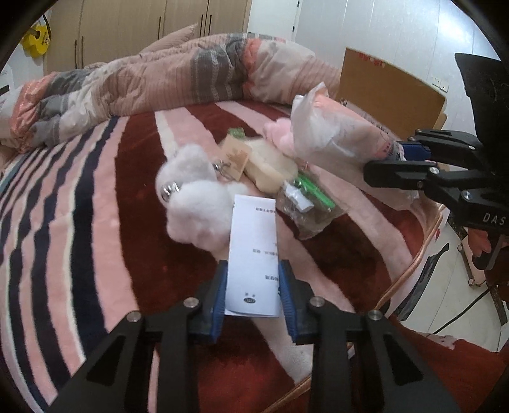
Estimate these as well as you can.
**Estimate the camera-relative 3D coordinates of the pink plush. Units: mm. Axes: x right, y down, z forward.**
(26, -95, 209)

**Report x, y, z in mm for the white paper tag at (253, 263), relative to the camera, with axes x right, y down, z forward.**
(0, 30, 119)

